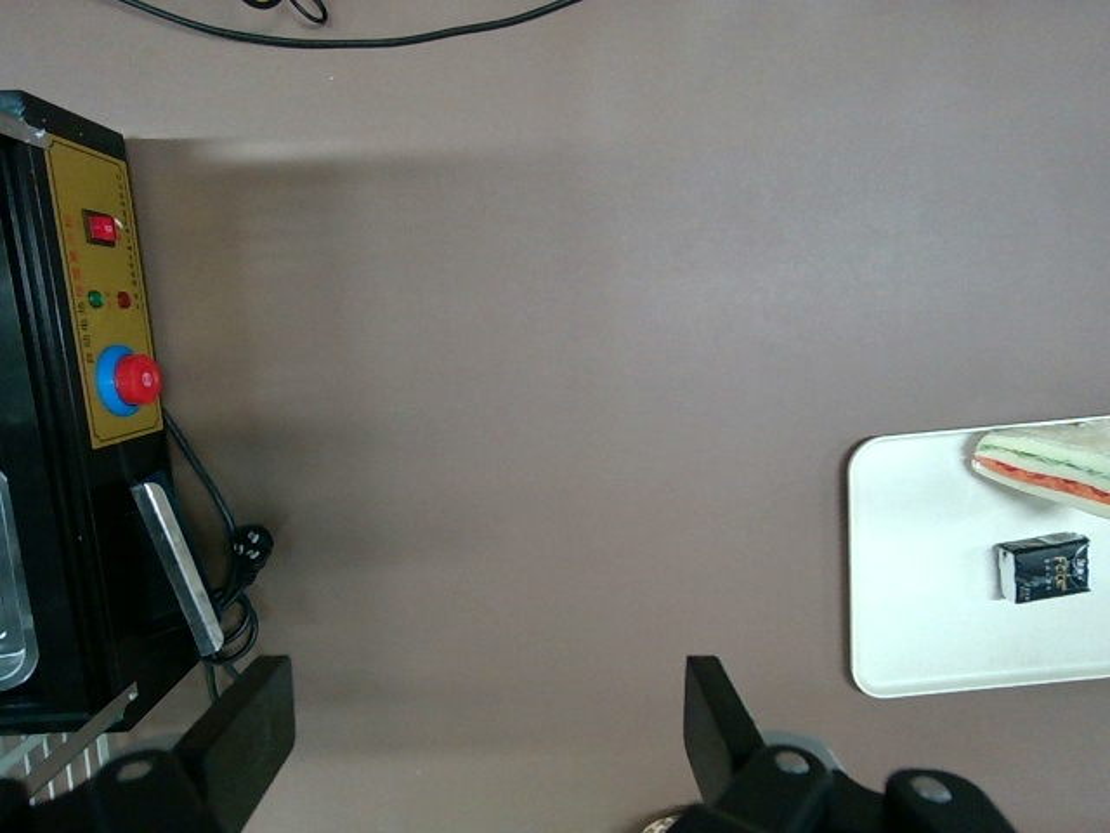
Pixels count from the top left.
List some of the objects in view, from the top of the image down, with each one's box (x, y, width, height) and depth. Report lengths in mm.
sandwich: [971, 420, 139, 97]; 515 mm
white rectangular tray: [848, 427, 262, 271]; 618 mm
small black box: [996, 533, 93, 71]; 580 mm

